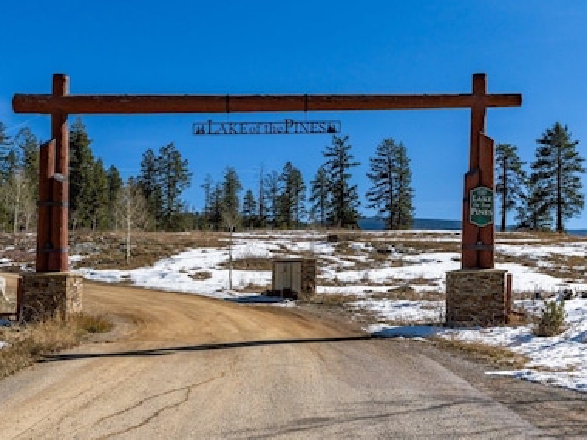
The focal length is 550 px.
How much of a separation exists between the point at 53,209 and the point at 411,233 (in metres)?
44.9

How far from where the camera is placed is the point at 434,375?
8.04 meters

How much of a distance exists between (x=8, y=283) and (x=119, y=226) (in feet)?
129

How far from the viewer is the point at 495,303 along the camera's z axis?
13.0 m

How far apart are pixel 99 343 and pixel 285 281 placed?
37.5ft

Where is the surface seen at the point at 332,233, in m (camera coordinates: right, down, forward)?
(3.42, 1.28, 49.47)

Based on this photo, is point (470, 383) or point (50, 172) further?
point (50, 172)

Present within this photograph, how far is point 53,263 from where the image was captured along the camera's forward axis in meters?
12.4

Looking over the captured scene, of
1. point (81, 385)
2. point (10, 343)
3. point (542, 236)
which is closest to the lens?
point (81, 385)

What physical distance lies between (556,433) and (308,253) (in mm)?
31646

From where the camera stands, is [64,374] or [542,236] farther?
[542,236]

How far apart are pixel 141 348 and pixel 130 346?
0.28 meters

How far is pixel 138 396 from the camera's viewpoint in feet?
21.7

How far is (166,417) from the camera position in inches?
225

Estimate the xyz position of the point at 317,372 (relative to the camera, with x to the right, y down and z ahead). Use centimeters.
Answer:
(34, 226, 810)

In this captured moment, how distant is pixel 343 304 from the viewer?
61.4 feet

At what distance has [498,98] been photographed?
13.6 metres

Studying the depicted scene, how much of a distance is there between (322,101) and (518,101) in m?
4.70

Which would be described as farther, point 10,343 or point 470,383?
point 10,343

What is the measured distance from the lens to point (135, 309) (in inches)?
628

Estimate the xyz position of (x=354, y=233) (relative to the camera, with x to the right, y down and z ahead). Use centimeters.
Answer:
(563, 136, 5229)

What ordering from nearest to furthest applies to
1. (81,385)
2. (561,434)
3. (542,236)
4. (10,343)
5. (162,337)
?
(561,434) → (81,385) → (10,343) → (162,337) → (542,236)

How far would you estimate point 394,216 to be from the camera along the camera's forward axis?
72639mm
